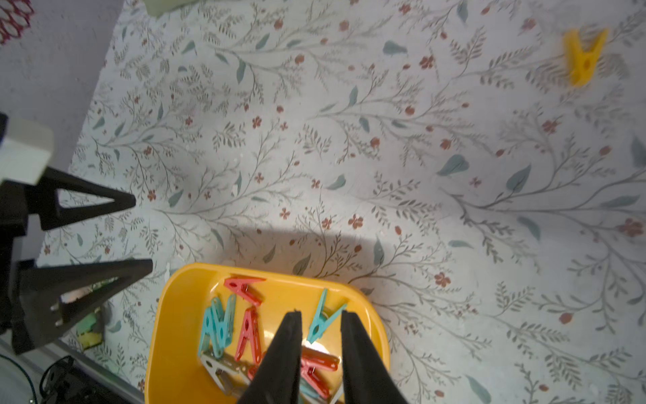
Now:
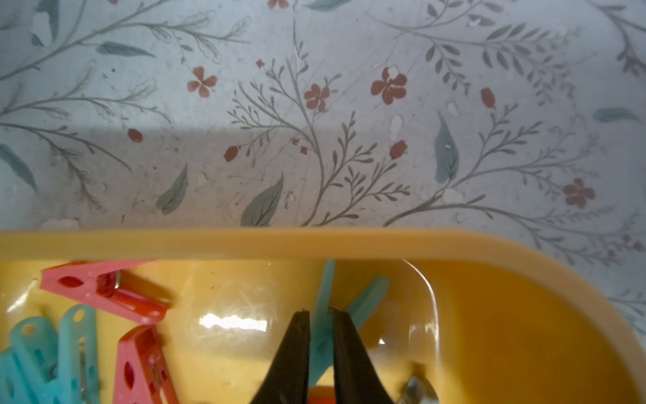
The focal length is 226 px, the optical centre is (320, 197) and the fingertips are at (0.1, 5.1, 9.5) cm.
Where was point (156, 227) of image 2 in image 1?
[261, 268]
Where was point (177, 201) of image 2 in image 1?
[270, 259]
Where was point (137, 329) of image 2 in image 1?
[250, 307]
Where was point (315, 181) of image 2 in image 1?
[323, 258]
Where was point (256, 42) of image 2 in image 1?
[305, 200]
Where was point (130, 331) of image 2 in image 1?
[248, 308]
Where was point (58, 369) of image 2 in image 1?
[223, 317]
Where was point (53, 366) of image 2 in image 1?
[221, 316]
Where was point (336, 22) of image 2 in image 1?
[336, 194]
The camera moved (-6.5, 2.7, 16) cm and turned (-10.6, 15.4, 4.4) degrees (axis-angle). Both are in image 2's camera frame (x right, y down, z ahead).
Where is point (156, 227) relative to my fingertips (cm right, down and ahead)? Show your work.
In image 1: (261, 268)
Lens distortion: small
Without the rotation = (261, 268) rotated by (10.6, -15.4, -4.4) degrees = (198, 236)
Disparity in x = 198 - 156 = 42 px
Pixels from centre = 198 - 320 = -122 px
Depth = (focal length * move right - pixels from centre * move ahead) / disparity = (226 * (-6.5) - (-122) * 16) / 42 = (-1469 - (-1952)) / 42 = 483 / 42 = 11.5 cm
Right of the camera = (x - centre x) * depth / focal length = (156 - 320) * 11.5 / 226 = -8.3 cm
Down from the camera = (y - centre y) * depth / focal length = (227 - 197) * 11.5 / 226 = 1.5 cm
From the fingertips = (right, down, depth) - fingertips = (-8.3, 1.5, 11.5) - (0.1, 5.1, 9.5) = (-8.4, -3.6, 2.0) cm
Between the fingers? no
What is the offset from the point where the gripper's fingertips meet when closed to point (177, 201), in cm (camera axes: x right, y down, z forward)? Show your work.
In image 1: (270, 259)
Lens distortion: small
Without the rotation = (270, 259) rotated by (10.6, -15.4, -4.4) degrees = (207, 226)
Disparity in x = 207 - 177 = 30 px
Pixels from centre = 207 - 320 = -113 px
Depth = (focal length * move right - pixels from centre * move ahead) / disparity = (226 * (-6.5) - (-113) * 16) / 30 = (-1469 - (-1808)) / 30 = 339 / 30 = 11.3 cm
Right of the camera = (x - centre x) * depth / focal length = (177 - 320) * 11.3 / 226 = -7.2 cm
Down from the camera = (y - centre y) * depth / focal length = (201 - 197) * 11.3 / 226 = 0.2 cm
From the fingertips = (right, down, depth) - fingertips = (-7.2, 0.2, 11.3) - (0.1, 5.1, 9.5) = (-7.3, -4.9, 1.8) cm
Between the fingers? no
